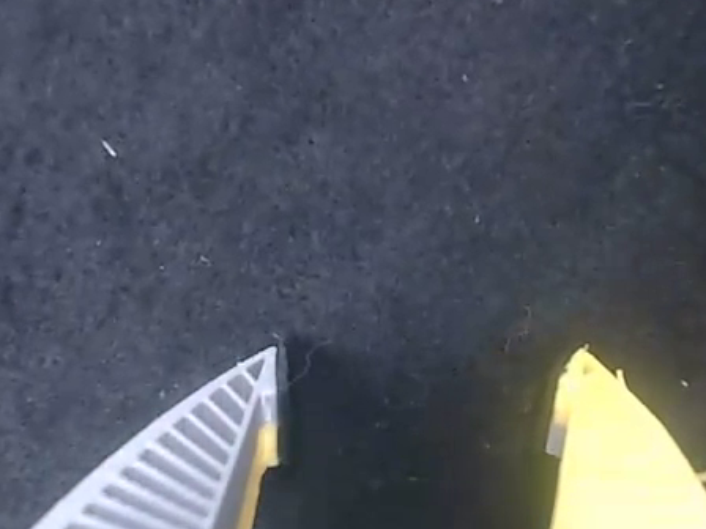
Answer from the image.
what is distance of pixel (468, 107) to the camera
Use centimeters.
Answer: The depth is 12.3 centimeters.
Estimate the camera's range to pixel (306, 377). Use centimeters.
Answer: That's 12.9 centimeters.
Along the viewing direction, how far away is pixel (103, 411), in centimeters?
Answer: 12.9 centimeters.
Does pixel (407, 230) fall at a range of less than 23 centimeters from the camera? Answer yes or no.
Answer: yes
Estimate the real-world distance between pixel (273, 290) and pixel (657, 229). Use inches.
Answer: About 2.7 inches apart.
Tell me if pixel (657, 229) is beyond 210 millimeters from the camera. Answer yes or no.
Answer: no
